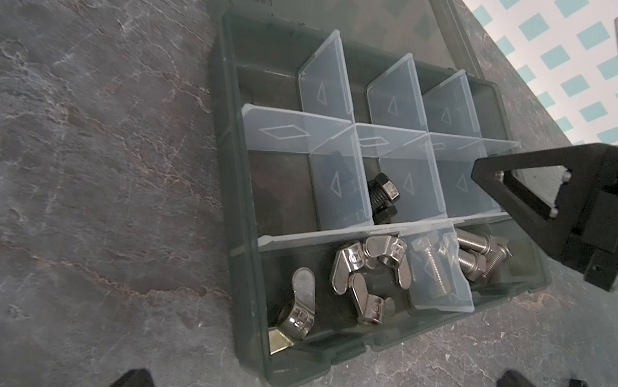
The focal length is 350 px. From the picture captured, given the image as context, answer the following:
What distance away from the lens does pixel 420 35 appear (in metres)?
0.391

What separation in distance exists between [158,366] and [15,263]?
0.080 metres

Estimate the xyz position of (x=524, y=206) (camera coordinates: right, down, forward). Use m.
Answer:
(0.143, 0.008, 0.223)

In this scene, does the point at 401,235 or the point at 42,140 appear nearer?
the point at 42,140

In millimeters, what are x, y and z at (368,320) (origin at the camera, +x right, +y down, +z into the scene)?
(42, 82, 238)

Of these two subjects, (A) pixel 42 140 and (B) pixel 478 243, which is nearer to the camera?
(A) pixel 42 140

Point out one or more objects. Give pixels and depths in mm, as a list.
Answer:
- dark stone-patterned tabletop (7,164): 170 mm

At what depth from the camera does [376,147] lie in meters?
0.272

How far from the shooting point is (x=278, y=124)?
0.206 m

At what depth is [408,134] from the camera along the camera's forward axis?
9.88 inches

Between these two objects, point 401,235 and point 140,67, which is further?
point 401,235

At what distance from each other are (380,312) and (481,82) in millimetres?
246

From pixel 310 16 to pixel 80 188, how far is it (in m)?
0.220

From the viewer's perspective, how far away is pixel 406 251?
0.915 ft

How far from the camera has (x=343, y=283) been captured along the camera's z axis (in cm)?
23.4

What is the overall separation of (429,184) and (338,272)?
93 mm

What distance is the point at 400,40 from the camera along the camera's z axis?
367mm

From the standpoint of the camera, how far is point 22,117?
0.585ft
